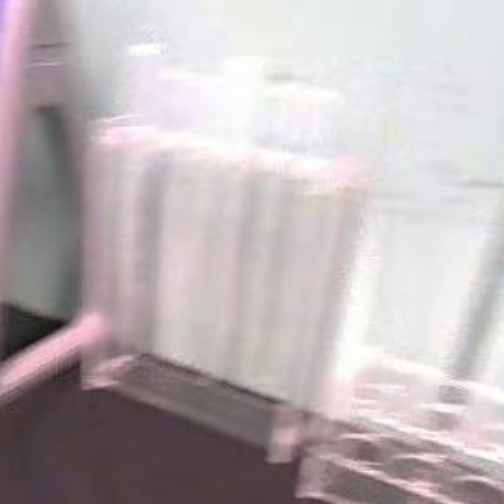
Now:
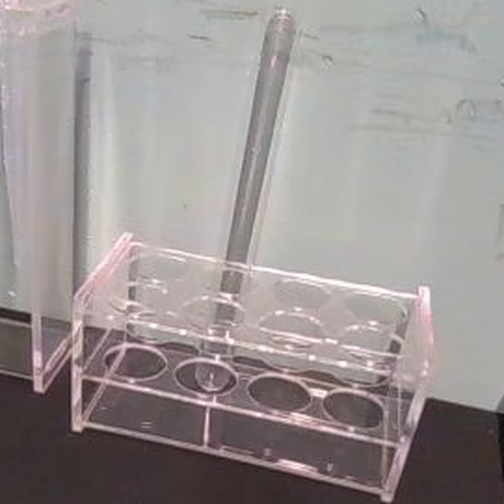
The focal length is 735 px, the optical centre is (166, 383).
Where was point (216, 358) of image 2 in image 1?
[431, 456]
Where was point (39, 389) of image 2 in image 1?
[275, 459]
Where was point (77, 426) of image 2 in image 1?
[302, 493]
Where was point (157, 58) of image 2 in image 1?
[412, 212]
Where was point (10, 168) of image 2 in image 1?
[279, 283]
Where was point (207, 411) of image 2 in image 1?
[418, 500]
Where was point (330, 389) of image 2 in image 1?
out of view
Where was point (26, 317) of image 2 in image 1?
[271, 401]
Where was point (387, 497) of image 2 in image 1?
out of view
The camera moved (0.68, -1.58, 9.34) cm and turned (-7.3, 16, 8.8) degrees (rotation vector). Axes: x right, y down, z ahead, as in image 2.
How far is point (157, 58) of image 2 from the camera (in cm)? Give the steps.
Same point in image 1: (412, 212)
Lens distortion: small
Without the rotation = (412, 212) rotated by (7.3, -16, -8.8) degrees = (169, 100)
Parallax in y = 100 - 58 = 42 px
Pixels from centre = 100 - 383 = -283 px
Depth = (focal length * move down - pixels from centre * move ahead) / parallax = (735 * (-1.58) - (-283) * 9.34) / 42 = (-1161.3 - (-2643.22)) / 42 = 1481.92 / 42 = 35.3 cm
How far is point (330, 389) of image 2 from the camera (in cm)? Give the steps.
Same point in image 1: out of view, so can't triangulate
Depth ~ 37.4 cm
